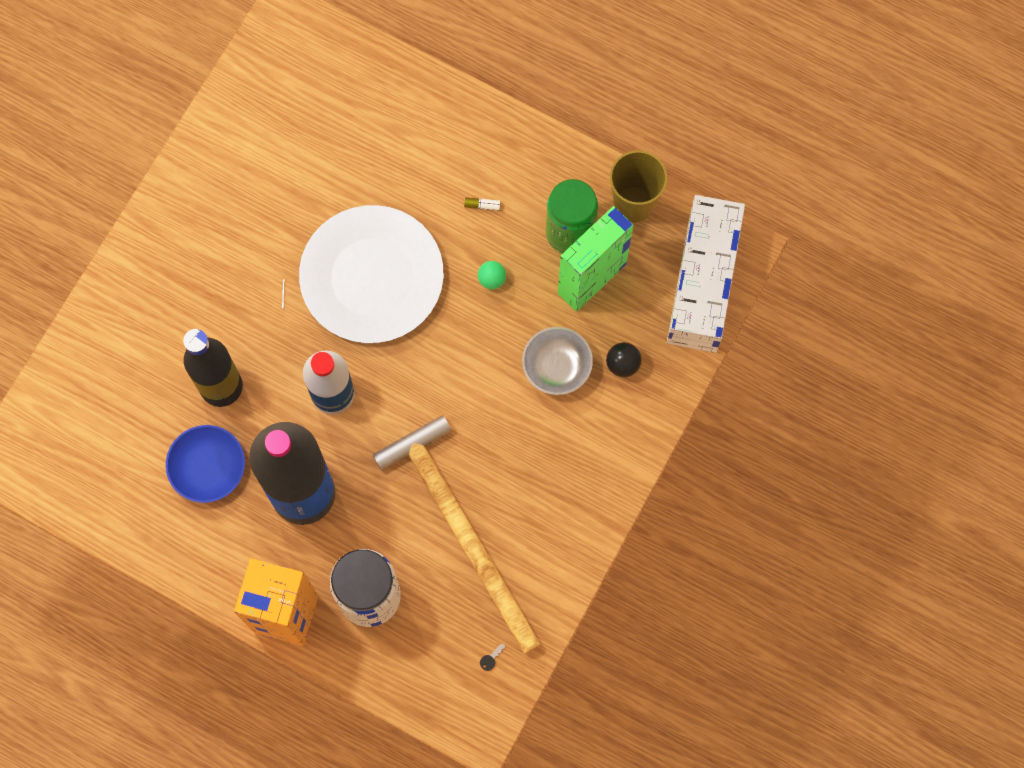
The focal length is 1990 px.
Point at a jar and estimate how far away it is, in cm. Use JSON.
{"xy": [570, 213], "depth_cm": 267.1}
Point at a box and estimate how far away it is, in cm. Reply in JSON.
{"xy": [706, 274], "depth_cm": 270.8}
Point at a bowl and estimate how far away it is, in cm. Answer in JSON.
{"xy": [205, 463], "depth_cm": 271.4}
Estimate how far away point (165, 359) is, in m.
2.755
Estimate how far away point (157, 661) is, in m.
3.326
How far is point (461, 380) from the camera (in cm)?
274.8
